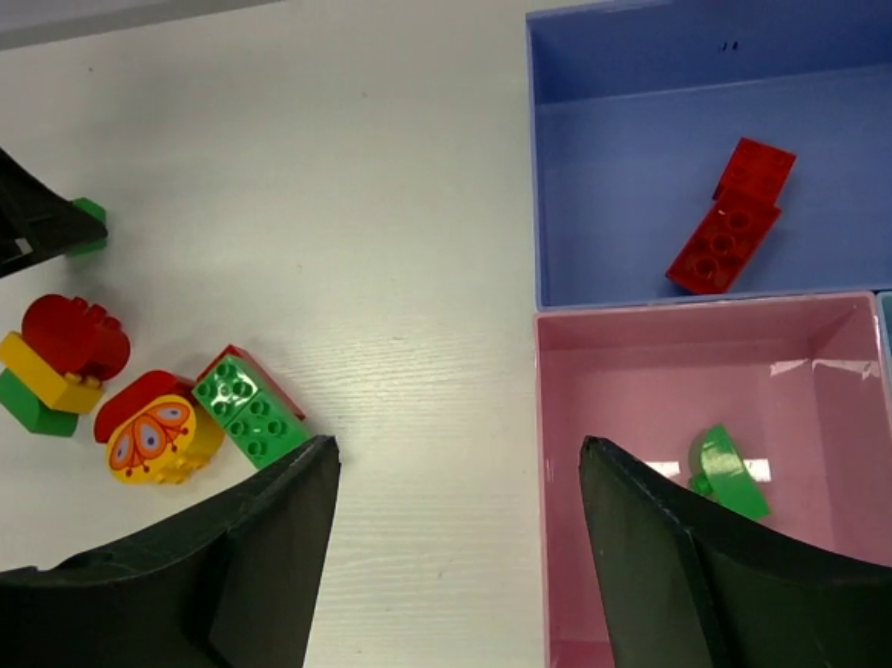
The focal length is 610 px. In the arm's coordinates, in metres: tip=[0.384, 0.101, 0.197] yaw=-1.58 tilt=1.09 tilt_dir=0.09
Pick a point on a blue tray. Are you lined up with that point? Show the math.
Blue tray: at (650, 91)
Where the gripper would land if lowered vertically: (523, 479)
Error right in the image ≈ 0.085 m
Error up in the image ≈ 0.235 m
Image right, in the arm's axes = (cos(yaw), sin(yaw)) = (cos(-1.58), sin(-1.58)) = (-0.009, -1.000)
Image up, in the arm's axes = (-sin(yaw), cos(yaw)) = (1.000, -0.009)
Move = error right × image right + error up × image up = 0.085 × (-0.009, -1.000) + 0.235 × (1.000, -0.009) = (0.234, -0.087) m
New position = tip + move = (0.384, 0.101) + (0.234, -0.087) = (0.618, 0.014) m
Distance to move = √(0.234² + (-0.087)²) = 0.250 m
Lined up (within 0.02 m)? 0.250 ≥ 0.02, so no
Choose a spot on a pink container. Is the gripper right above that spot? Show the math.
Pink container: at (783, 371)
Where the gripper would land if lowered vertically: (523, 479)
Error right in the image ≈ 0.141 m
Error up in the image ≈ 0.056 m
Image right, in the arm's axes = (cos(yaw), sin(yaw)) = (cos(-1.58), sin(-1.58)) = (-0.009, -1.000)
Image up, in the arm's axes = (-sin(yaw), cos(yaw)) = (1.000, -0.009)
Move = error right × image right + error up × image up = 0.141 × (-0.009, -1.000) + 0.056 × (1.000, -0.009) = (0.055, -0.142) m
New position = tip + move = (0.384, 0.101) + (0.055, -0.142) = (0.439, -0.041) m
Distance to move = √(0.055² + (-0.142)²) = 0.152 m
Lined up (within 0.02 m)? 0.152 ≥ 0.02, so no
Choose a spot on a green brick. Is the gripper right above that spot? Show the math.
Green brick: at (265, 429)
Where the gripper would land if lowered vertically: (523, 479)
Error right in the image ≈ -0.137 m
Error up in the image ≈ 0.027 m
Image right, in the arm's axes = (cos(yaw), sin(yaw)) = (cos(-1.58), sin(-1.58)) = (-0.009, -1.000)
Image up, in the arm's axes = (-sin(yaw), cos(yaw)) = (1.000, -0.009)
Move = error right × image right + error up × image up = -0.137 × (-0.009, -1.000) + 0.027 × (1.000, -0.009) = (0.028, 0.137) m
New position = tip + move = (0.384, 0.101) + (0.028, 0.137) = (0.412, 0.238) m
Distance to move = √(0.028² + 0.137²) = 0.140 m
Lined up (within 0.02 m)? 0.140 ≥ 0.02, so no
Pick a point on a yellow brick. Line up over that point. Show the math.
Yellow brick: at (68, 394)
Where the gripper would land if lowered vertically: (523, 479)
Error right in the image ≈ -0.283 m
Error up in the image ≈ 0.053 m
Image right, in the arm's axes = (cos(yaw), sin(yaw)) = (cos(-1.58), sin(-1.58)) = (-0.009, -1.000)
Image up, in the arm's axes = (-sin(yaw), cos(yaw)) = (1.000, -0.009)
Move = error right × image right + error up × image up = -0.283 × (-0.009, -1.000) + 0.053 × (1.000, -0.009) = (0.056, 0.283) m
New position = tip + move = (0.384, 0.101) + (0.056, 0.283) = (0.440, 0.384) m
Distance to move = √(0.056² + 0.283²) = 0.288 m
Already lined up (within 0.02 m)? 0.288 ≥ 0.02, so no
